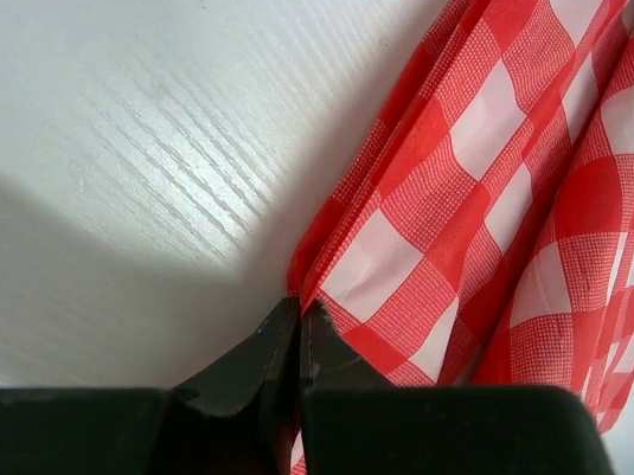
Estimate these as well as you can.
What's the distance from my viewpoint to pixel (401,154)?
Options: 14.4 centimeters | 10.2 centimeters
14.4 centimeters
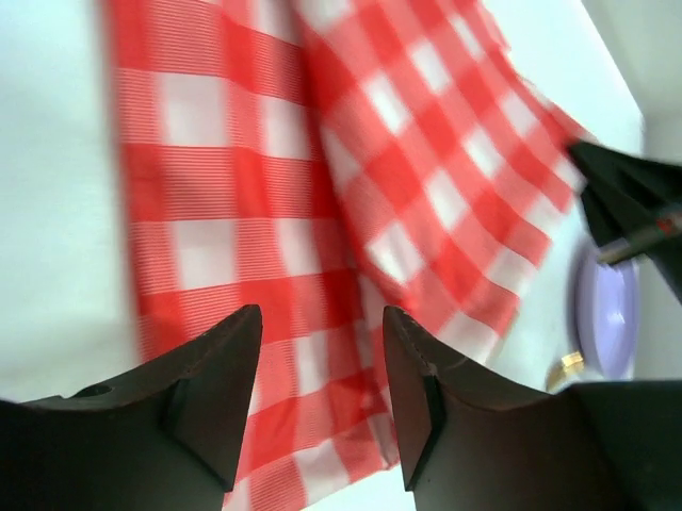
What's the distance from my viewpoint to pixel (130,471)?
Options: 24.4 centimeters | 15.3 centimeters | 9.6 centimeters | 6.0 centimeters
6.0 centimeters
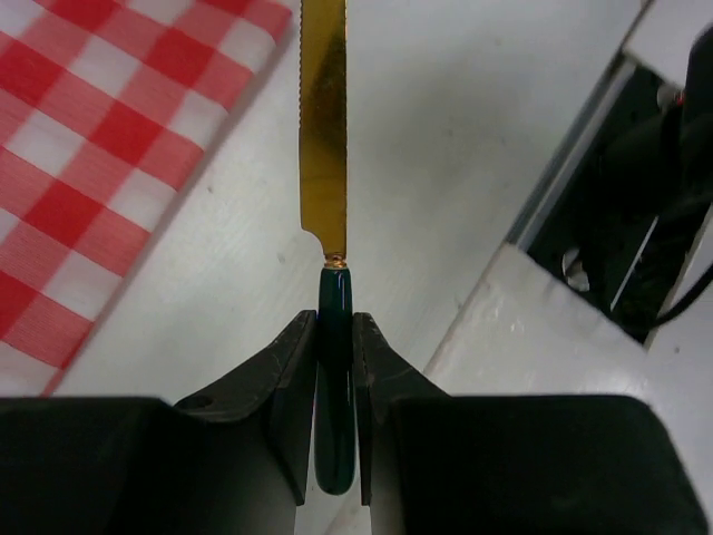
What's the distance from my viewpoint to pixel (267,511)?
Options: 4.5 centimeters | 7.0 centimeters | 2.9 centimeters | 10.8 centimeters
7.0 centimeters
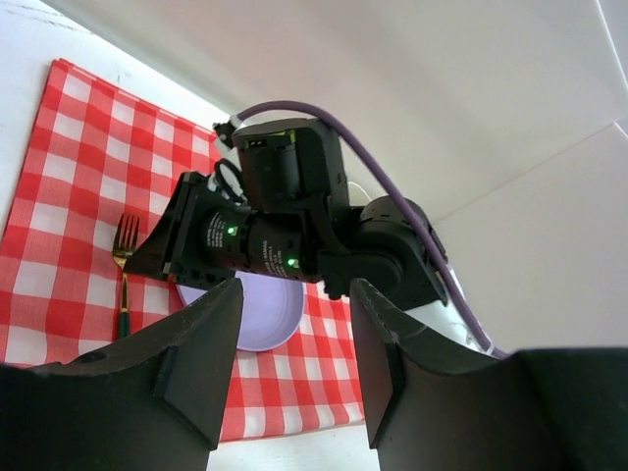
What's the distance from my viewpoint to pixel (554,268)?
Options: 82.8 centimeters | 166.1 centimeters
82.8 centimeters
